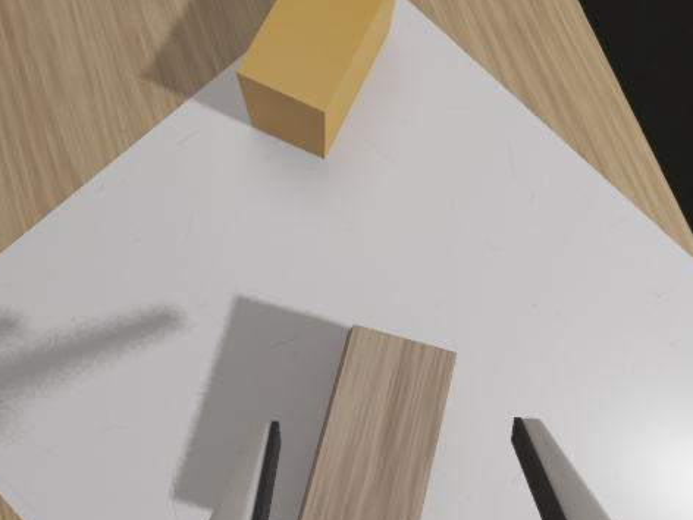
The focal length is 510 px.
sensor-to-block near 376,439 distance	18.7 cm
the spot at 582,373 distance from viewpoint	24.5 cm
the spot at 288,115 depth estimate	23.0 cm
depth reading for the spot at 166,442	23.1 cm
